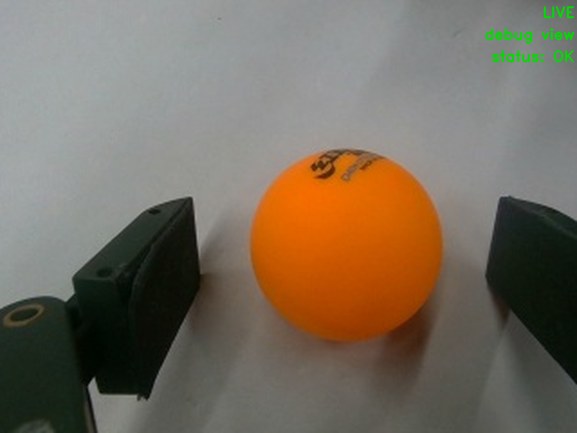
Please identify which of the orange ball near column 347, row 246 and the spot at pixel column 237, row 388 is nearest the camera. The orange ball near column 347, row 246 sits closer.
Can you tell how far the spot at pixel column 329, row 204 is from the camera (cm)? Maybe 6.7 cm.
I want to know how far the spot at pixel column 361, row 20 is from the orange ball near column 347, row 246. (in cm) It comes to 11.4 cm.
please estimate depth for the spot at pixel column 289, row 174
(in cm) Its depth is about 7.5 cm.
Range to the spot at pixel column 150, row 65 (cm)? Estimated at 14.0 cm.
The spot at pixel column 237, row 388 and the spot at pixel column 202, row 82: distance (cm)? Estimated: 9.8 cm.
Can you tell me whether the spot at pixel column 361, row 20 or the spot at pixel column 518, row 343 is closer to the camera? The spot at pixel column 518, row 343 is closest.
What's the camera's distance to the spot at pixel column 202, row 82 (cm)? It's roughly 13.5 cm from the lens.
